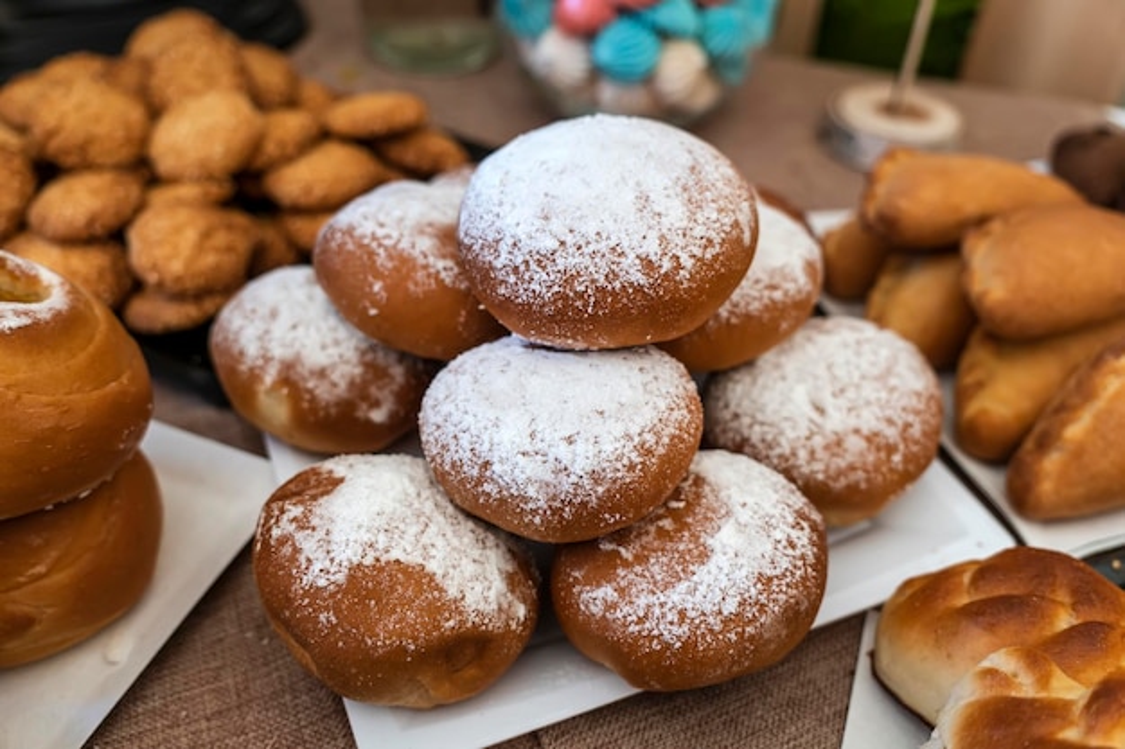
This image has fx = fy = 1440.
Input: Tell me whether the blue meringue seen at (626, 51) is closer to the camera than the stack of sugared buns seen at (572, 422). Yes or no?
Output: no
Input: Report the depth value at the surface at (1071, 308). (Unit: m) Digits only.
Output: 0.597
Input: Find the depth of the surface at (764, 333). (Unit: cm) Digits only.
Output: 54.7
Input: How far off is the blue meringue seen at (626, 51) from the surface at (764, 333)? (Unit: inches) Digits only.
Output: 10.1
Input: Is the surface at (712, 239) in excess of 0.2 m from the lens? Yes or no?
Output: yes
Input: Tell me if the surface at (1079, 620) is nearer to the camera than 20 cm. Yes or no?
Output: no
